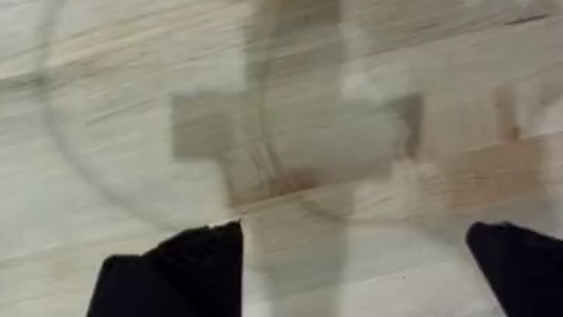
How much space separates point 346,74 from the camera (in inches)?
15.32

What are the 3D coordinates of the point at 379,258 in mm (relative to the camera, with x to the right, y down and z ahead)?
(83, 86, 429)

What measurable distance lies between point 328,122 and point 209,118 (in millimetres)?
93

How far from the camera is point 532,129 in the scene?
416 mm

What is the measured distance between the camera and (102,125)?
0.376 metres

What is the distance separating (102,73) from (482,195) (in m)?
0.318

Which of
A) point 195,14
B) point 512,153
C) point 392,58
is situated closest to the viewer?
point 195,14

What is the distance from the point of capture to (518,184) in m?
0.426

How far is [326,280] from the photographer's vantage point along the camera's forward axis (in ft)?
1.402

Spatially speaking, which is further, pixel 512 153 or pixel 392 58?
pixel 512 153

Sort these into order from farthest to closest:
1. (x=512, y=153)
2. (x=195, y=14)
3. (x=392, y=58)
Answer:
(x=512, y=153) → (x=392, y=58) → (x=195, y=14)

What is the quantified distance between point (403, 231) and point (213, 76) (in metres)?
0.201

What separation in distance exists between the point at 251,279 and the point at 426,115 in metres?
0.194

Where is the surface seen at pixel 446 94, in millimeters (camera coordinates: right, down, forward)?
(127, -49, 402)

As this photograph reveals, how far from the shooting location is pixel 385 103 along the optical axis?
0.398m

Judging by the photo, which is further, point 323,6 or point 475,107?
point 475,107

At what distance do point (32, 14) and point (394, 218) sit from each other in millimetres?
319

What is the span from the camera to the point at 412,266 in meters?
0.434

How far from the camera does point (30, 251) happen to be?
0.392m

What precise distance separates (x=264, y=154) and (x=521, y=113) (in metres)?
0.204

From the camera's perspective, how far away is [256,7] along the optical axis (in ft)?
1.216

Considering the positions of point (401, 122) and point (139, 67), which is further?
point (401, 122)

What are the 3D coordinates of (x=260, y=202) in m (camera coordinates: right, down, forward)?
(-0.017, 0.036, 0.405)
